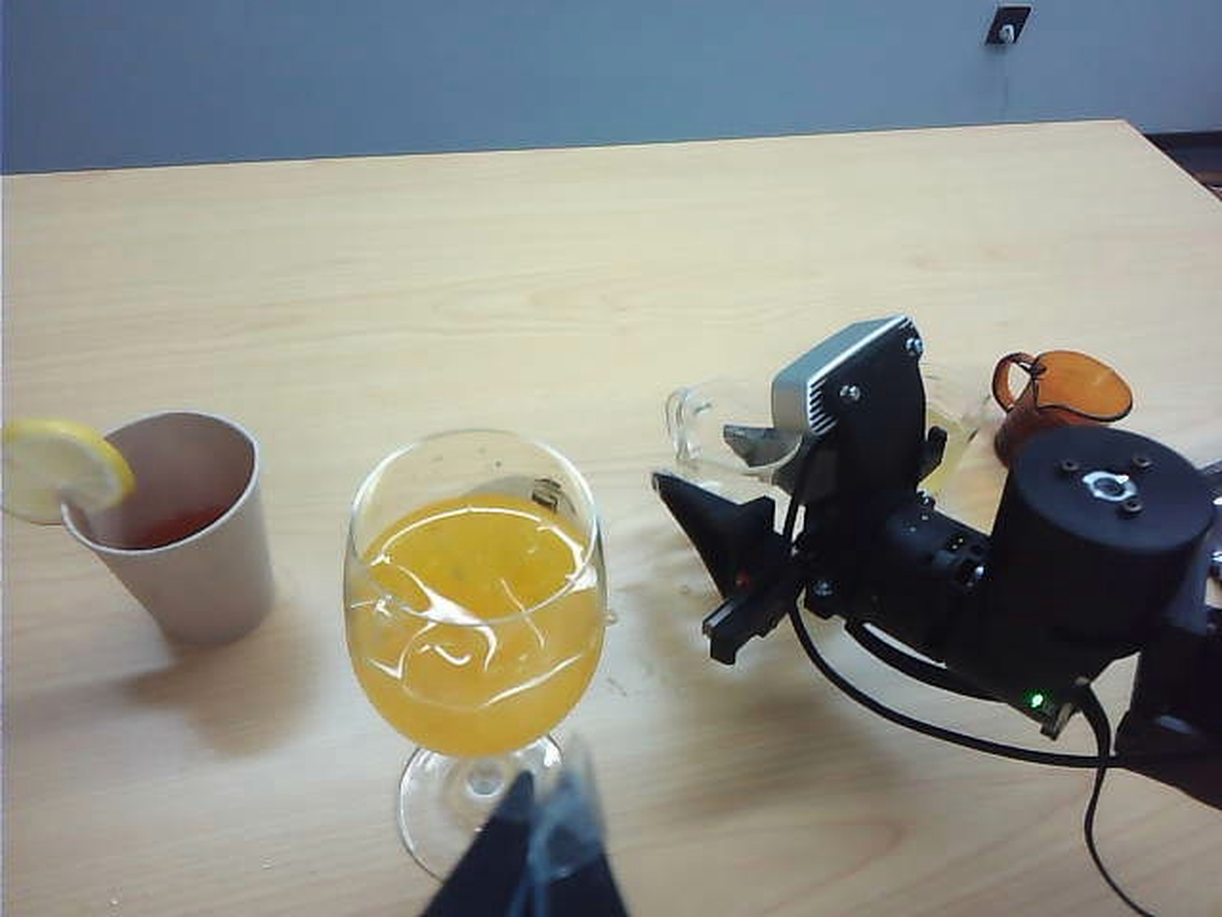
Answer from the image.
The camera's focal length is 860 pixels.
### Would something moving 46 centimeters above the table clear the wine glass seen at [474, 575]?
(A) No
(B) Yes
B

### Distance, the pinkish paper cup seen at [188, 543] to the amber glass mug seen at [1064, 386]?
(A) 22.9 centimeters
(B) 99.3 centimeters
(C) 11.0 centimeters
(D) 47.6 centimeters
D

